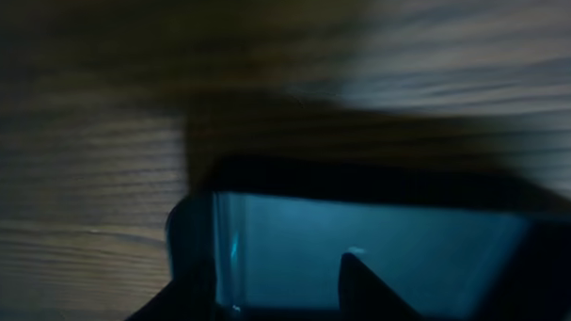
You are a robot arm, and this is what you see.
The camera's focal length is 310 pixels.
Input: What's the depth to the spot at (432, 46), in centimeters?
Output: approximately 12.8 centimeters
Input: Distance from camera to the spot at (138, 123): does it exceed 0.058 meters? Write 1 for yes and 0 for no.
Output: 1
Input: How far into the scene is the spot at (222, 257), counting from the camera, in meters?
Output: approximately 0.169 meters
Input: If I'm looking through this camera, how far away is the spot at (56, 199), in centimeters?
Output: approximately 15.5 centimeters
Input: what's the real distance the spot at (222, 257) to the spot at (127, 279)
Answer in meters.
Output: approximately 0.066 meters
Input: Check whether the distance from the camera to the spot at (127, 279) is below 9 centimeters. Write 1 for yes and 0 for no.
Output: 0
